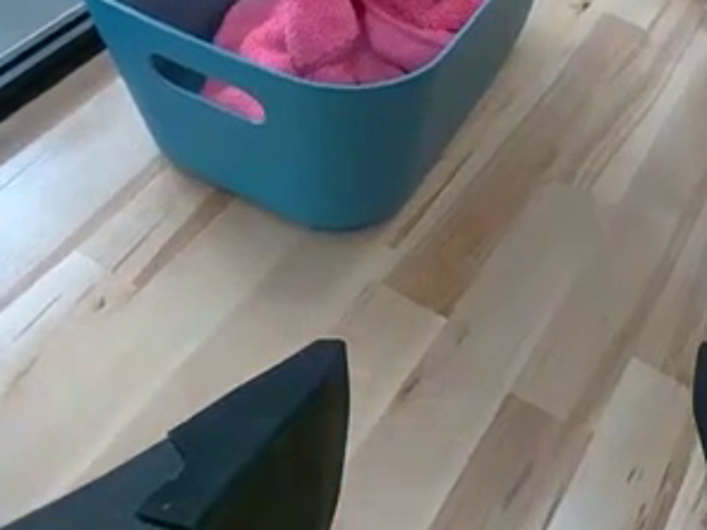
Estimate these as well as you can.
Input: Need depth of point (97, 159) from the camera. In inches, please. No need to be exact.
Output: 18
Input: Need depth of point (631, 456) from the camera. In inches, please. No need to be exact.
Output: 14
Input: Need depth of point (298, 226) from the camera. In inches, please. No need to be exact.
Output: 17
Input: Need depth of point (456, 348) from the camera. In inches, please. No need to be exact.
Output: 15
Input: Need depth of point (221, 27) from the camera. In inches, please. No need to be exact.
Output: 19
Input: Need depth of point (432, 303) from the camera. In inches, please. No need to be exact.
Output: 16
